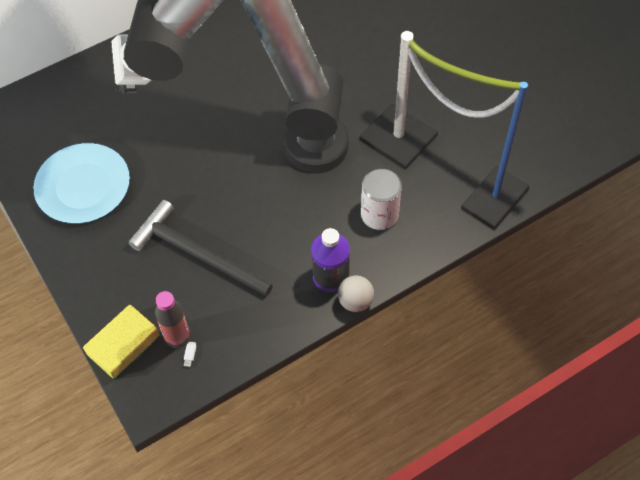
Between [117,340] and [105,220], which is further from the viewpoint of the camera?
[105,220]

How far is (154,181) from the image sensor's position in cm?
195.8

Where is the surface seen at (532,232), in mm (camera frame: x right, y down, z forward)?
(613, -22, 2804)

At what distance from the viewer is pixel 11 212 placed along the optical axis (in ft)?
6.323

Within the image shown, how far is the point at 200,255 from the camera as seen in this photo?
184.5 centimetres

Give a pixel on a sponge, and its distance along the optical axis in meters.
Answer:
[122,342], 1.741 meters

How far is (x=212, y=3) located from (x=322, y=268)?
1.651ft

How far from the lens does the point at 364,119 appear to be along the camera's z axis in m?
2.027

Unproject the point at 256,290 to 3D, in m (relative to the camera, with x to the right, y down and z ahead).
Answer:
(-0.119, 0.094, 1.816)

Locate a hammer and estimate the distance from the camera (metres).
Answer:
[193,249], 1.849 metres

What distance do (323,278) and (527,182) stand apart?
1.558ft

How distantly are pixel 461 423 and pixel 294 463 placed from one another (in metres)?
0.444

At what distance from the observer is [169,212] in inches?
74.97

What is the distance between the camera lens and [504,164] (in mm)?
1807

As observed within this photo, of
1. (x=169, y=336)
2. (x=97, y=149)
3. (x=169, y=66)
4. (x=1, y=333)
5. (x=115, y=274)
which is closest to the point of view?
(x=169, y=66)

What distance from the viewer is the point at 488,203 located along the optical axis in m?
1.900

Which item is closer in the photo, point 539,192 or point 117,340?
point 117,340

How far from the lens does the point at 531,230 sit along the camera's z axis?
2808 millimetres

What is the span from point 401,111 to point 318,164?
19.4 cm
